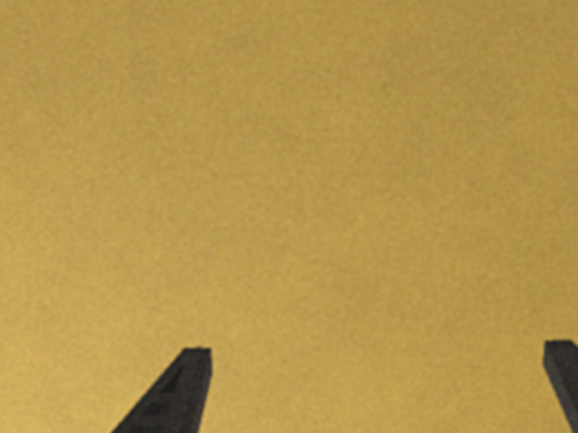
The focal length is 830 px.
- Which is closer to the camera if you compare the point at (568, 57) and the point at (342, 370)?
- the point at (568, 57)
- How far back from the lens is the point at (288, 82)? No need to be exact.
- 0.46 m
- Can you estimate how far the point at (217, 39) is from the point at (568, 57)? No need to be exact.
- 0.20 m
